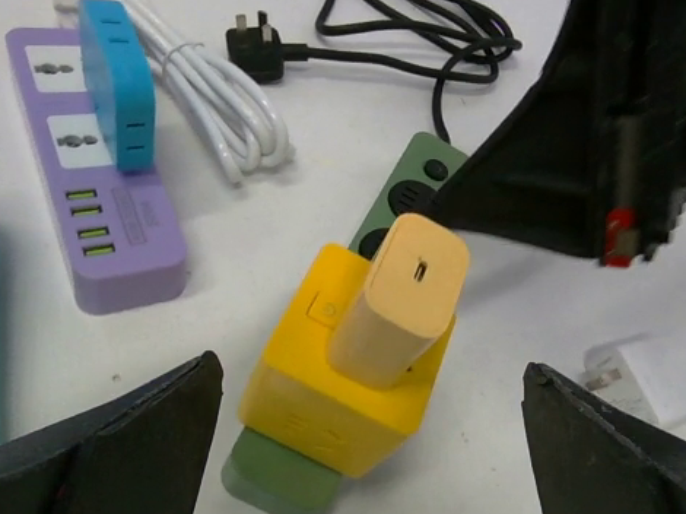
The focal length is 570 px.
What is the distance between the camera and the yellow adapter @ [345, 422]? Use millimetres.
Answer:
196 mm
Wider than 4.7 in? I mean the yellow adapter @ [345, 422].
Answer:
no
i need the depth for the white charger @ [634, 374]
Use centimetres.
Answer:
32.4 cm
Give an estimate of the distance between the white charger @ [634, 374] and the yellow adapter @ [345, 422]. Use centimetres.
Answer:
20.0 cm
